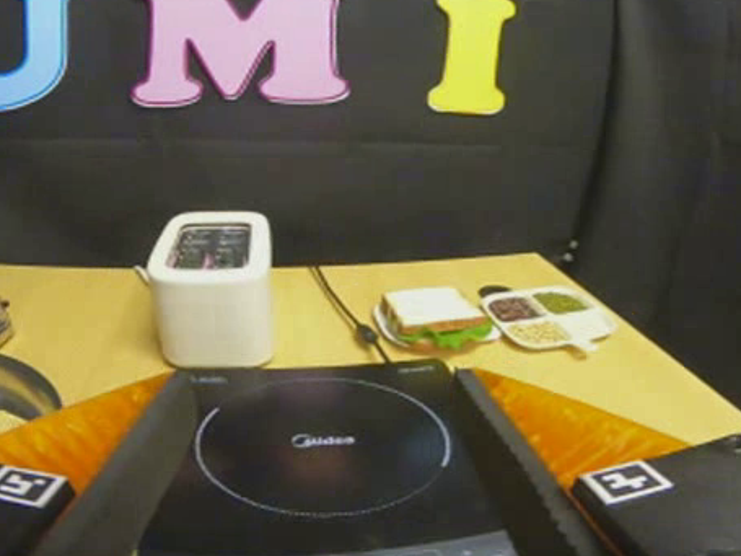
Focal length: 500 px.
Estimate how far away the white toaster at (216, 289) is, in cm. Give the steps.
Real span: about 11.9 cm
Opposite edges: (151, 293), (271, 287)
Span in pixels = sqrt((271 - 151)^2 + (293 - 287)^2) = 120 px
Distance from the camera = focal length * real span / span in pixels = 500 * 11.9 / 120 = 49.6 cm
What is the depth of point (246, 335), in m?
0.485
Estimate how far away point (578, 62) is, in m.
0.869
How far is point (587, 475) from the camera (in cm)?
6.9
